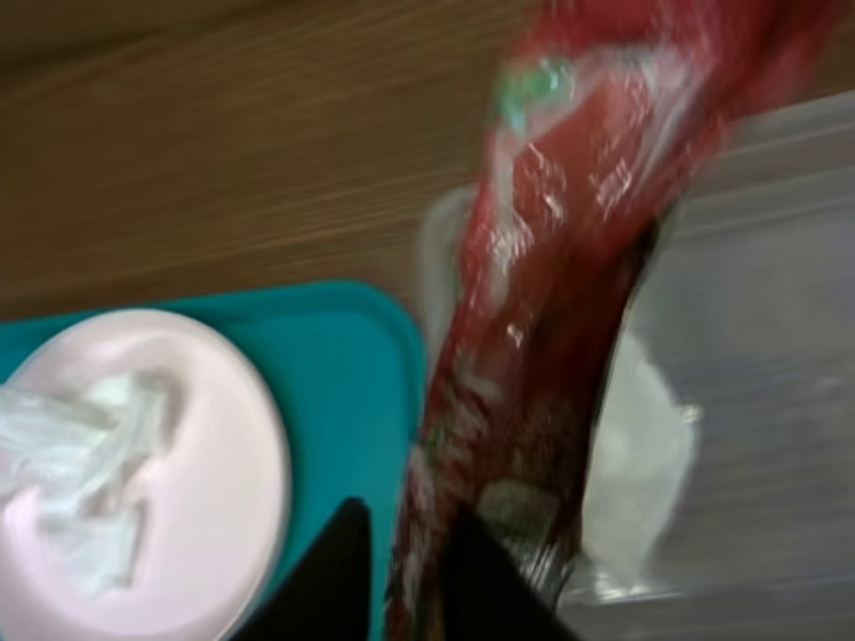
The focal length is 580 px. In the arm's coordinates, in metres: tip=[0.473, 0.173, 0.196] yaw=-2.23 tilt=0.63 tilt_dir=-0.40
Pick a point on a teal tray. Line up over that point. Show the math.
Teal tray: pixel (326, 337)
Spot straight below the gripper: (475, 460)
Error right in the image ≈ -0.079 m
Error up in the image ≈ 0.063 m
Image right, in the arm's axes = (cos(yaw), sin(yaw)) = (cos(-2.23), sin(-2.23)) = (-0.612, -0.790)
Image up, in the arm's axes = (-sin(yaw), cos(yaw)) = (0.790, -0.612)
Move = error right × image right + error up × image up = -0.079 × (-0.612, -0.790) + 0.063 × (0.790, -0.612) = (0.098, 0.024) m
Target = tip + move = (0.473, 0.173) + (0.098, 0.024) = (0.571, 0.197) m
Length of the move = √(0.098² + 0.024²) = 0.101 m
Already lined up (within 0.02 m)? 0.101 ≥ 0.02, so no
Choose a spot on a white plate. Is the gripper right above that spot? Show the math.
White plate: pixel (212, 490)
Spot straight below the gripper: (475, 460)
Error right in the image ≈ -0.136 m
Error up in the image ≈ -0.018 m
Image right, in the arm's axes = (cos(yaw), sin(yaw)) = (cos(-2.23), sin(-2.23)) = (-0.612, -0.790)
Image up, in the arm's axes = (-sin(yaw), cos(yaw)) = (0.790, -0.612)
Move = error right × image right + error up × image up = -0.136 × (-0.612, -0.790) + (-0.018) × (0.790, -0.612) = (0.069, 0.118) m
Target = tip + move = (0.473, 0.173) + (0.069, 0.118) = (0.542, 0.291) m
Length of the move = √(0.069² + 0.118²) = 0.137 m
Lined up (within 0.02 m)? 0.137 ≥ 0.02, so no
